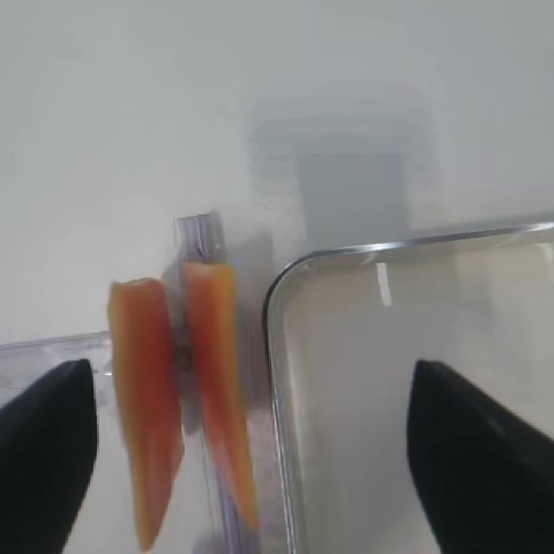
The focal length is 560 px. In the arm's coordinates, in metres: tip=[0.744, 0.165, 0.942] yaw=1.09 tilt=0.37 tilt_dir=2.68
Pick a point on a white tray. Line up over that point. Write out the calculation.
White tray: at (455, 345)
Going straight down, the gripper lands at: (249, 310)
Gap right in the image ≈ 0.100 m
Gap up in the image ≈ -0.018 m
Image right, in the arm's axes = (cos(yaw), sin(yaw)) = (cos(1.09), sin(1.09)) = (0.462, 0.887)
Image up, in the arm's axes = (-sin(yaw), cos(yaw)) = (-0.887, 0.462)
Move = gap right × image right + gap up × image up = 0.100 × (0.462, 0.887) + (-0.018) × (-0.887, 0.462) = (0.062, 0.080) m
Goal = tip + move = (0.744, 0.165) + (0.062, 0.080) = (0.806, 0.245) m
Distance to move = √(0.062² + 0.080²) = 0.101 m
Lined up to begin with (within 0.02 m)? 0.101 ≥ 0.02, so no
